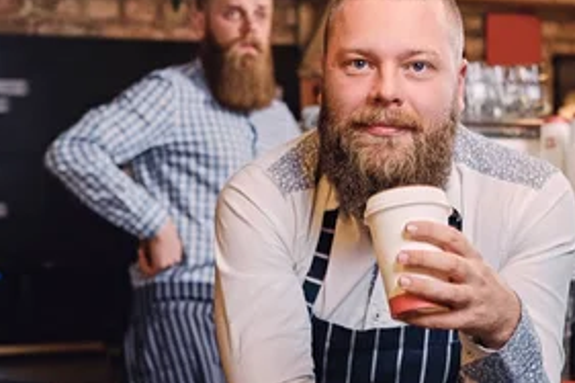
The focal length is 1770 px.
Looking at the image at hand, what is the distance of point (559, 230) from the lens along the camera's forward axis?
8.44 ft

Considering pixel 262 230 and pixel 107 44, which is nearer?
pixel 262 230

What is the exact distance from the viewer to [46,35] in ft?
24.9

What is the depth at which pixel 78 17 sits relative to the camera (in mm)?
7670

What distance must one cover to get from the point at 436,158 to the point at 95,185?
279 cm

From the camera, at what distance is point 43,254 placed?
7.52 m

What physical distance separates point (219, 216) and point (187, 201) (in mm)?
2590

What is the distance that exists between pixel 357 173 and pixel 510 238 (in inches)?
11.7

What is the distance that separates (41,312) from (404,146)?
15.8 feet

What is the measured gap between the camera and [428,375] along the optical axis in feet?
8.53

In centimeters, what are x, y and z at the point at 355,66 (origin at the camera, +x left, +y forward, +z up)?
(-9, 240, 17)

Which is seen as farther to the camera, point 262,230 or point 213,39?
point 213,39

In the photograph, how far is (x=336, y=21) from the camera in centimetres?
245

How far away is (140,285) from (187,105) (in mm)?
542

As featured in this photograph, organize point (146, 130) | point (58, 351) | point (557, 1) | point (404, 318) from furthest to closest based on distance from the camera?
point (557, 1)
point (58, 351)
point (146, 130)
point (404, 318)

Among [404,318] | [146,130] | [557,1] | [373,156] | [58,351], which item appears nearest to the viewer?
[404,318]

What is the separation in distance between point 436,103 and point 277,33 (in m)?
5.58

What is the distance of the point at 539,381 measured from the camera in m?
2.29

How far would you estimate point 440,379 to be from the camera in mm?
2613

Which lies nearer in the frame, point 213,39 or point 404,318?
point 404,318

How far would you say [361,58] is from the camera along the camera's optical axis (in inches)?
94.7

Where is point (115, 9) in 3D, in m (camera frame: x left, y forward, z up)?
(0.74, 7.71, 0.79)

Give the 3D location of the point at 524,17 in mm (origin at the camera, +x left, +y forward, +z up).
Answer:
(-1137, 8474, 833)
